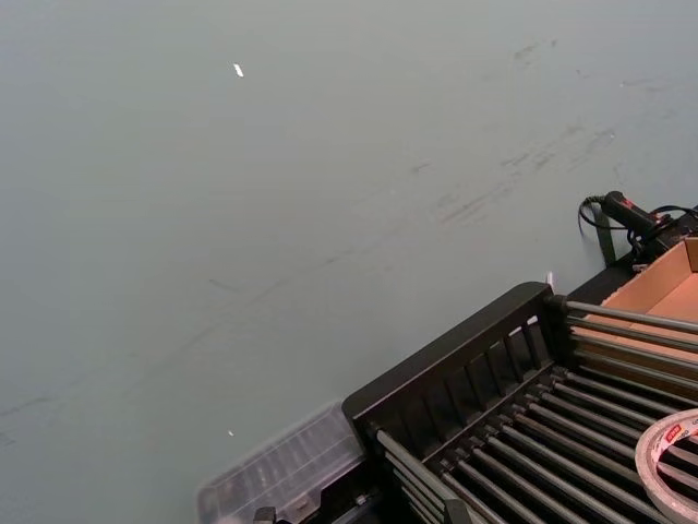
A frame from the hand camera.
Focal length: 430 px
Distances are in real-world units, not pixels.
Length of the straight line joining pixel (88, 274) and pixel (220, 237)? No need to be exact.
It's about 11 centimeters.

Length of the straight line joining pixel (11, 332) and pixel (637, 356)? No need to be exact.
It's about 51 centimeters.

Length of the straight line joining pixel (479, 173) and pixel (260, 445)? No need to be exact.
It's about 37 centimeters.

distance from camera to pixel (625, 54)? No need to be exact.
Estimated at 54 centimeters.

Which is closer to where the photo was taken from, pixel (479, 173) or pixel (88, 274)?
The nearer one is pixel (88, 274).

